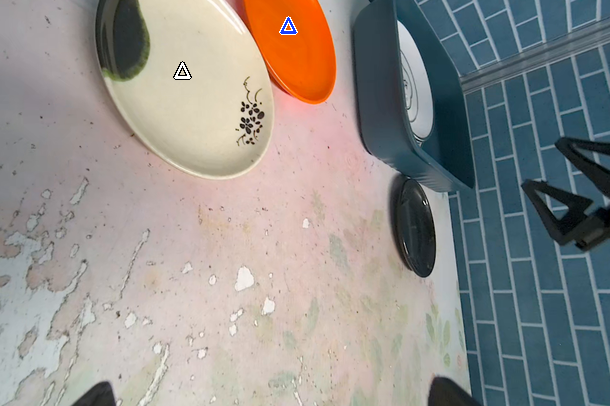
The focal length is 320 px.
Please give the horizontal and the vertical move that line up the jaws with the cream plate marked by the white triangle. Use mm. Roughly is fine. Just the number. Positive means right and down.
-67, -66
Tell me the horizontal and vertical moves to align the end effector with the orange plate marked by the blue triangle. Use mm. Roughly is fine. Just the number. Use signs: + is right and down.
24, -99
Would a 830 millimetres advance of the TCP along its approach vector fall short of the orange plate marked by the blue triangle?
no
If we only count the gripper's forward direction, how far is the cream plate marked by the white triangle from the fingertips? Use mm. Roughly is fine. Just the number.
209
